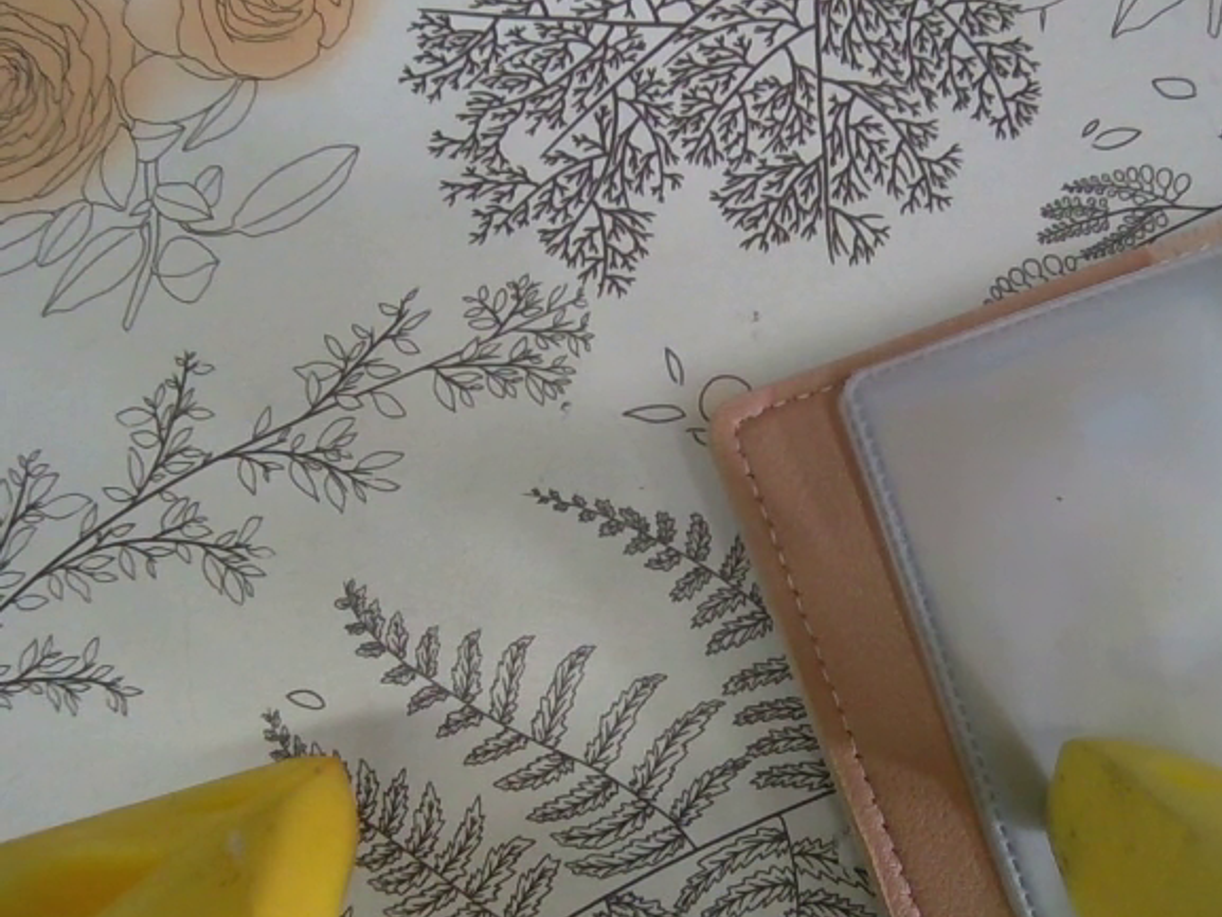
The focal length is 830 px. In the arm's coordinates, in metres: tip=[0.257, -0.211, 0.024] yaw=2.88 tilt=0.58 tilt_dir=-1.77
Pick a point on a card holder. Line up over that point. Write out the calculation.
Card holder: at (839, 617)
Going straight down, the gripper lands at: (704, 770)
Error right in the image ≈ 0.018 m
Error up in the image ≈ 0.019 m
Image right, in the arm's axes = (cos(yaw), sin(yaw)) = (cos(2.88), sin(2.88)) = (-0.966, 0.259)
Image up, in the arm's axes = (-sin(yaw), cos(yaw)) = (-0.259, -0.966)
Move = error right × image right + error up × image up = 0.018 × (-0.966, 0.259) + 0.019 × (-0.259, -0.966) = (-0.022, -0.014) m
New position = tip + move = (0.257, -0.211) + (-0.022, -0.014) = (0.235, -0.225) m
Distance to move = √((-0.022)² + (-0.014)²) = 0.026 m
Already lined up (within 0.02 m)? 0.026 ≥ 0.02, so no
